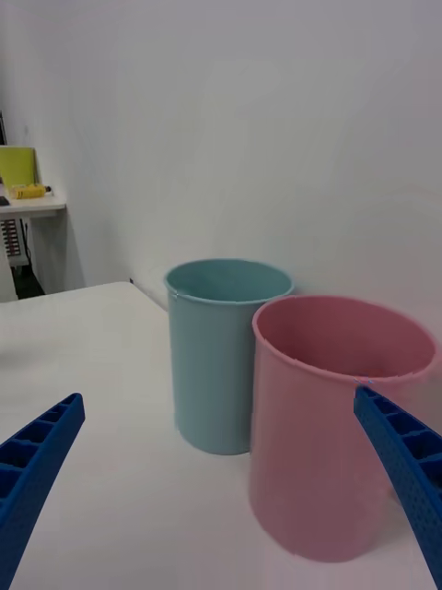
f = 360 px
point-to-point distance the pink bin at (340, 443)–the blue bin at (222, 359) (inches):
6
Euclidean distance the spot at (217, 528) to the spot at (362, 150) (inches):
17
nearer item, the spot at (279, 322) vs the spot at (285, 429):
spot at (285, 429)
direct distance the spot at (83, 42)–the spot at (368, 76) (inches):
39
est. distance the spot at (404, 198) to the spot at (285, 429) (inches):
10
camera-to-pink bin at (340, 443) distance (inches):
12
the blue bin at (222, 359) range from camera (inches):
16
deeper object, the spot at (404, 198) vs the spot at (83, 42):
spot at (83, 42)
